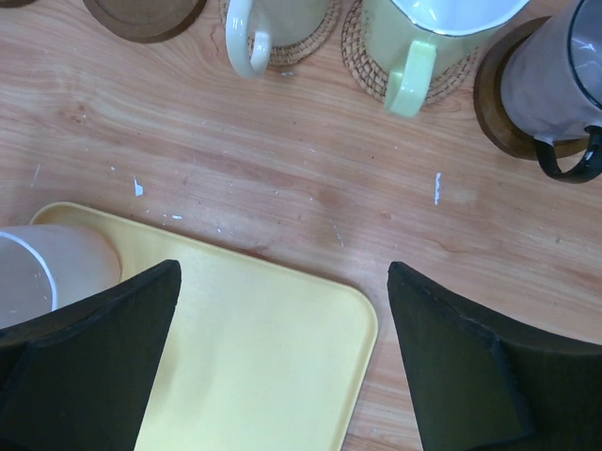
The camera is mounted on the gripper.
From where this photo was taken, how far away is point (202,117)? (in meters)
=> 0.31m
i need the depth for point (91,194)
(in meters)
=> 0.32m
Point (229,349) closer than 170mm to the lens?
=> Nope
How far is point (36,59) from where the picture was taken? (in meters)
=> 0.31m
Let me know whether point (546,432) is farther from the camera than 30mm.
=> Yep
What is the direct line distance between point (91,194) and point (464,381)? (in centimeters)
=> 33cm
